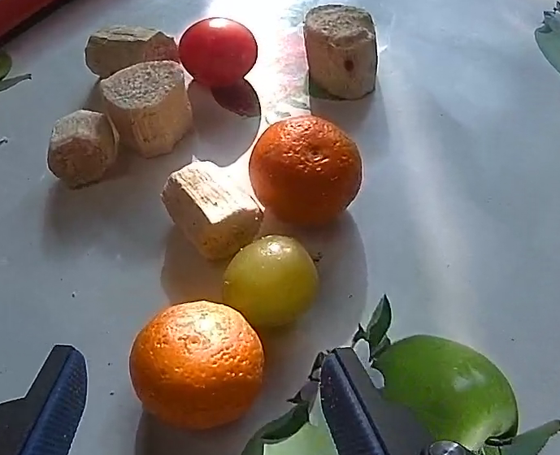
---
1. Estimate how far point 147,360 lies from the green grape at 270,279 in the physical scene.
Around 1.6 inches
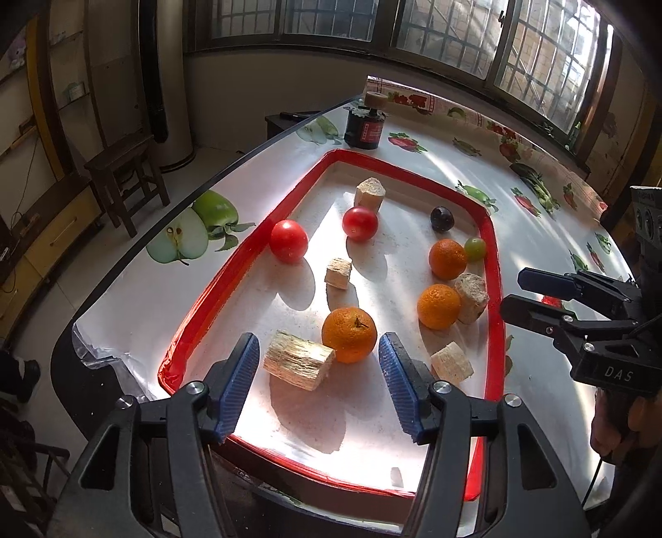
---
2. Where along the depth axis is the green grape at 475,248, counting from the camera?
Around 8.8 inches
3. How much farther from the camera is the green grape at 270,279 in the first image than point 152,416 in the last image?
3.0 inches
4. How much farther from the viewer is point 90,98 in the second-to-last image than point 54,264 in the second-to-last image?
Around 1.9 inches
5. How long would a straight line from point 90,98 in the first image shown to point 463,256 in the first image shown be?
Around 6.7 inches
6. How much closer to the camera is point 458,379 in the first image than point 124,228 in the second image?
41.9 inches
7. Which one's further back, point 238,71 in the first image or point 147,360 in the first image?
Point 238,71 in the first image
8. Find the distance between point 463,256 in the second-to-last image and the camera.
Around 6.6 inches
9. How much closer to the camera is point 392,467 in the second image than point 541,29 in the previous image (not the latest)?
5.2 inches
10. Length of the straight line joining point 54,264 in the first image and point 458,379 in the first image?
Around 5.5 inches
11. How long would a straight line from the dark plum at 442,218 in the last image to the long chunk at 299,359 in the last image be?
Around 8.1 inches
